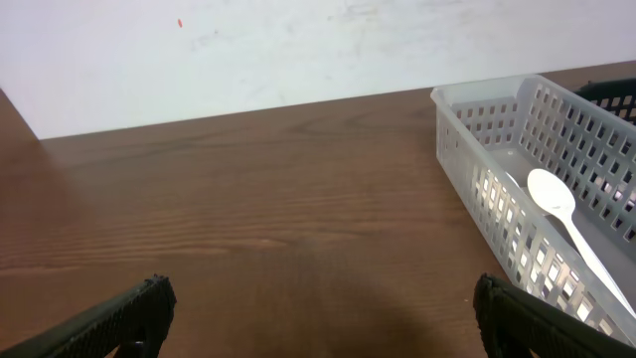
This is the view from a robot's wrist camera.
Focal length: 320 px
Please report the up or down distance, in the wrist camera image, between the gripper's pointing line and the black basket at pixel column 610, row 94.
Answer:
Up: 0.3 cm
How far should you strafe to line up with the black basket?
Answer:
Right: 31.0 cm
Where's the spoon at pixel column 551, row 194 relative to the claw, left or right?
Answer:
Right
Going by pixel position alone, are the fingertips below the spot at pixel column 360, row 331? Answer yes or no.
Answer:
No
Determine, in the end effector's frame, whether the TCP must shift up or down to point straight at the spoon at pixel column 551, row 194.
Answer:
Down
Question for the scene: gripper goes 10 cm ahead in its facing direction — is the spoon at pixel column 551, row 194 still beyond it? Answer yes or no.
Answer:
Yes
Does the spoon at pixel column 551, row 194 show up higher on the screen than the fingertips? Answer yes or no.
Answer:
Yes
